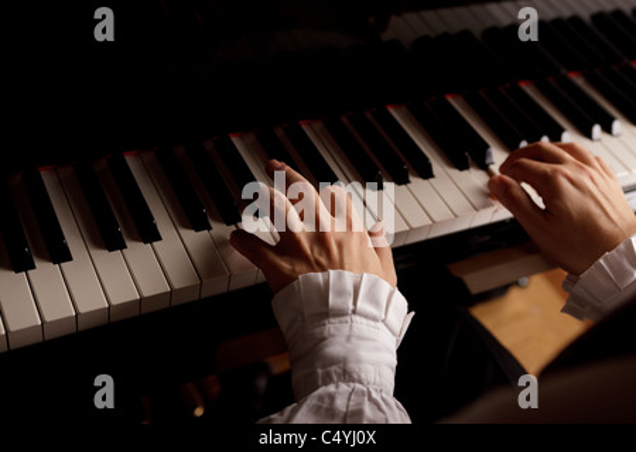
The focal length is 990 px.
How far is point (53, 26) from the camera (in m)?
0.765
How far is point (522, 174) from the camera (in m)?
0.872
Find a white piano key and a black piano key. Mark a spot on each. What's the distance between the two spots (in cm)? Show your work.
White piano key: at (79, 263), depth: about 76.2 cm
Black piano key: at (45, 218), depth: about 77.9 cm
Gap across the image: about 4.7 cm
Depth gap = 77.9 - 76.2 = 1.7 cm
Total distance = sqrt(gap across the image^2 + depth gap^2) = sqrt(4.7^2 + 1.7^2) = 5.0 cm
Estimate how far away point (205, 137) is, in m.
0.869
